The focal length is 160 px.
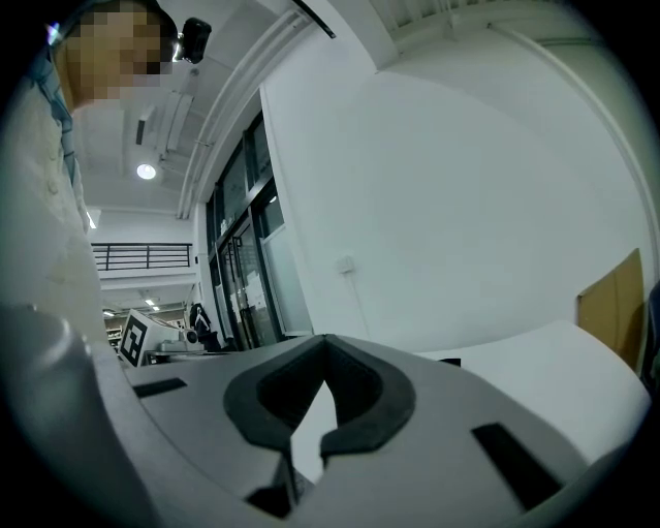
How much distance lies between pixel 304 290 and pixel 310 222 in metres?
0.47

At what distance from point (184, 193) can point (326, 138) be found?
513.2 centimetres

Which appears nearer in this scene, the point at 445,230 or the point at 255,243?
the point at 445,230

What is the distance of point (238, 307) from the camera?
238.8 centimetres

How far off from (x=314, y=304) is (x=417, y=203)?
841 mm

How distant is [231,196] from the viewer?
288.5cm

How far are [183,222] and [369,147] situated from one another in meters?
5.85

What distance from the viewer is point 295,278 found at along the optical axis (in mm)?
1695

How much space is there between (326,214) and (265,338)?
1988 mm

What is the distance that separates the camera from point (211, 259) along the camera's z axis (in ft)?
11.24

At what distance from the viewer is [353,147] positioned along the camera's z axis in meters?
0.82

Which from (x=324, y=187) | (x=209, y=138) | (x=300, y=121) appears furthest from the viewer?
(x=209, y=138)

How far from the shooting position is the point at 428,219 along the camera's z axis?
0.63 meters

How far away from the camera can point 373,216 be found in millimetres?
785

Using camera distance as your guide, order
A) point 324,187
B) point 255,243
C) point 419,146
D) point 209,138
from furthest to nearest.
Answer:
point 209,138 > point 255,243 > point 324,187 > point 419,146

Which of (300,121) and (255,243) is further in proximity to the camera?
(255,243)

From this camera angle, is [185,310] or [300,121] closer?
[300,121]

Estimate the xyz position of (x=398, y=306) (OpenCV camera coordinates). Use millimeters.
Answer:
(335, 209, 724)

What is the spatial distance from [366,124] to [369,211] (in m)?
0.58

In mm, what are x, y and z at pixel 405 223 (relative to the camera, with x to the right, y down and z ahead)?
(361, -190, 694)

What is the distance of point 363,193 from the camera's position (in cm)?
81.2

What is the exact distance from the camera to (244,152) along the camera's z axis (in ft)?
7.61

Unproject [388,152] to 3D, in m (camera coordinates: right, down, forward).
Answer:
(0.322, -0.598, 0.706)
